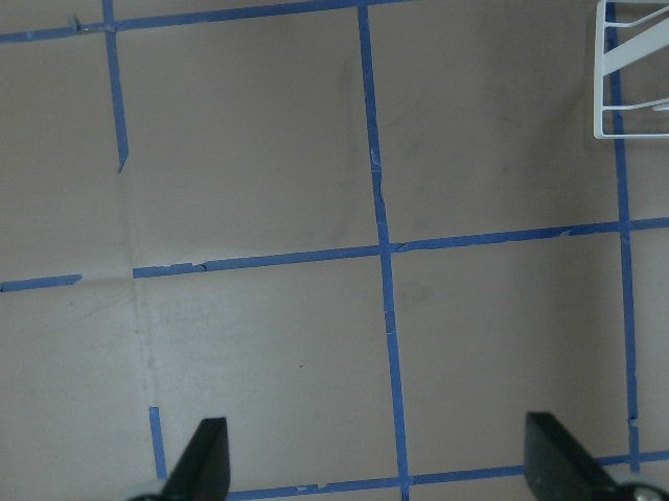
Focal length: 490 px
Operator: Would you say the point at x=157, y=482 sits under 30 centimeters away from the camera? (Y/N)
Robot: N
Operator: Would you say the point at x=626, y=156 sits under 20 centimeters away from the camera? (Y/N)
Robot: N
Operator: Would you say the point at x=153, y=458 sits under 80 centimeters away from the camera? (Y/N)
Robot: Y
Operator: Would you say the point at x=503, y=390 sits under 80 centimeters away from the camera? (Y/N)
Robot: Y
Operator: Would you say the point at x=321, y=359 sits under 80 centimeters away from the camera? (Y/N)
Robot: Y
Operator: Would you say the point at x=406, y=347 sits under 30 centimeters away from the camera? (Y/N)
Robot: N
